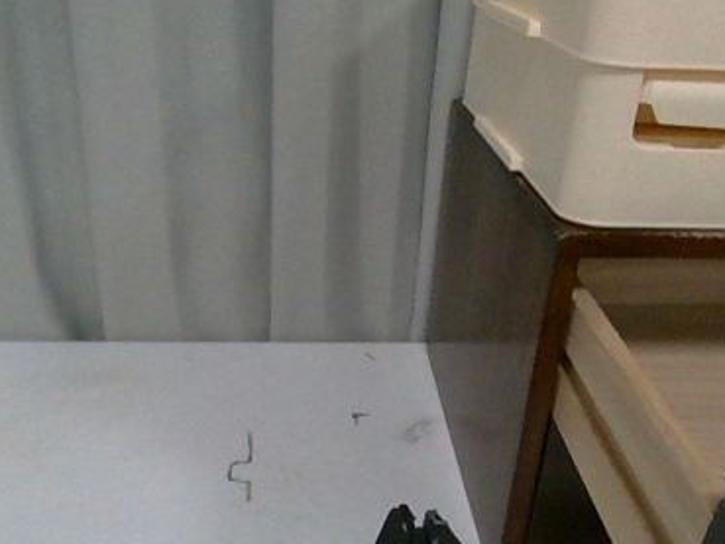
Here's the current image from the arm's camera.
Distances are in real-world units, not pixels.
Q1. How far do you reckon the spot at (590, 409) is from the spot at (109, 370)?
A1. 42.7 cm

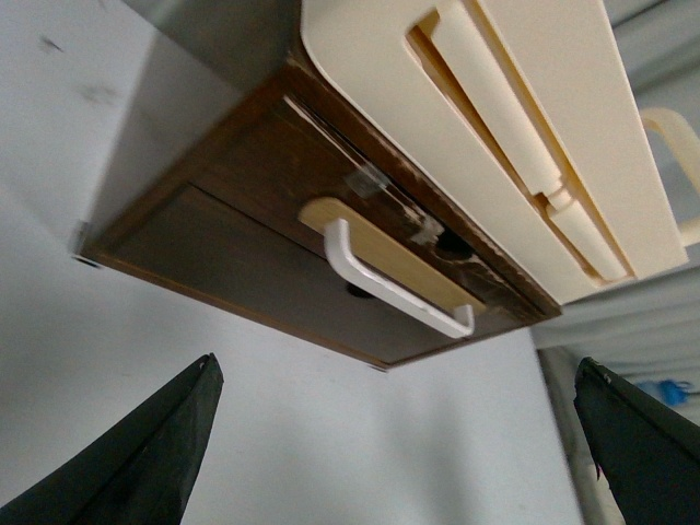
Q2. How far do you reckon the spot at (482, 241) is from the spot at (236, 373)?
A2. 21.4 cm

